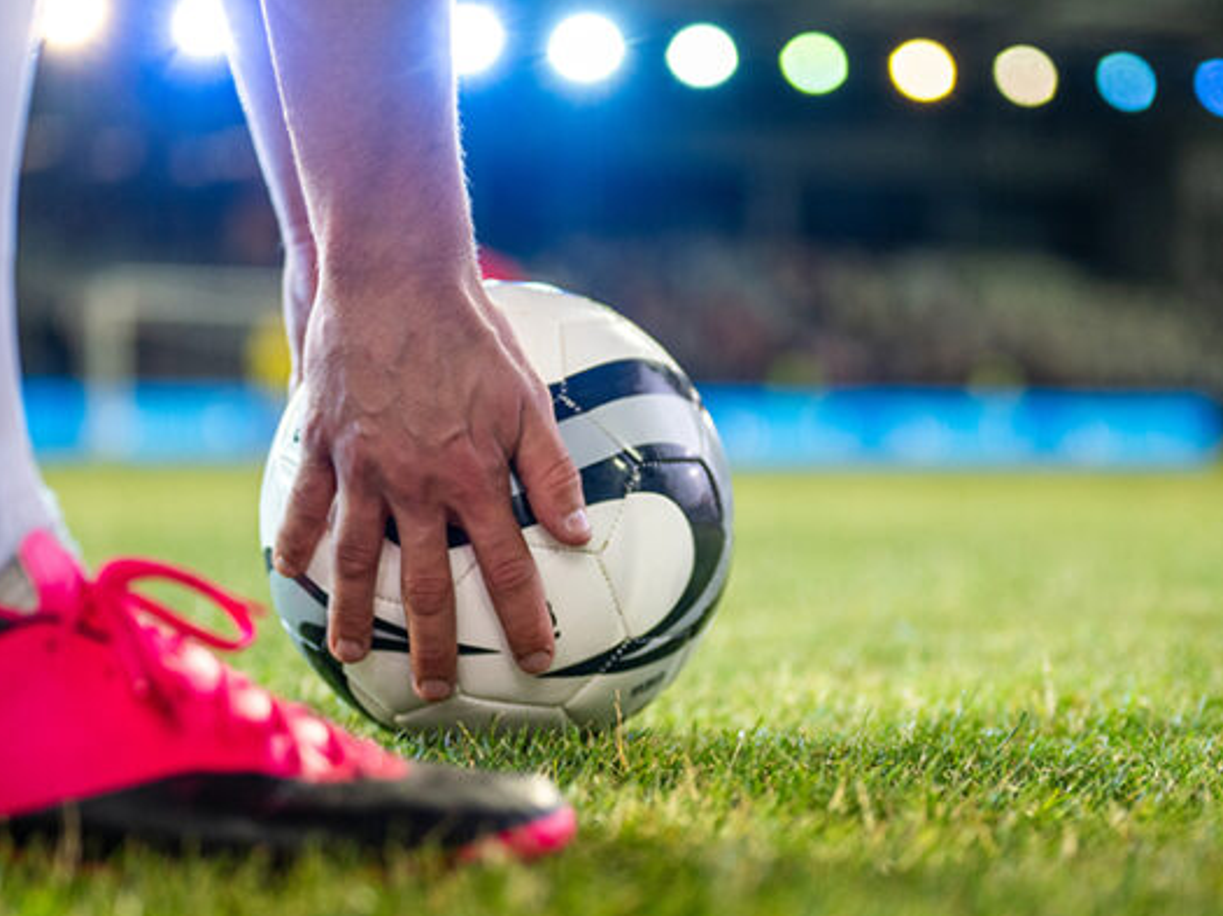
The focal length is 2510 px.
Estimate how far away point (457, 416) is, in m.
1.02
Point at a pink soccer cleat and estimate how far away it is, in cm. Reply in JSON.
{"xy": [66, 742], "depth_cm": 83.9}
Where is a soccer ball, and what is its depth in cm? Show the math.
Pixel: (583, 586)
Endpoints: (378, 721), (695, 395)
Span in the image = sqrt((695 - 378)**2 + (721 - 395)**2) = 455 px
Actual span ~ 21.2 cm
Depth = focal length * actual span / span in the image = 2510 * 21.2 / 455 = 116.9 cm
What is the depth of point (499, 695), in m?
1.14
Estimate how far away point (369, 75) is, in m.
0.99
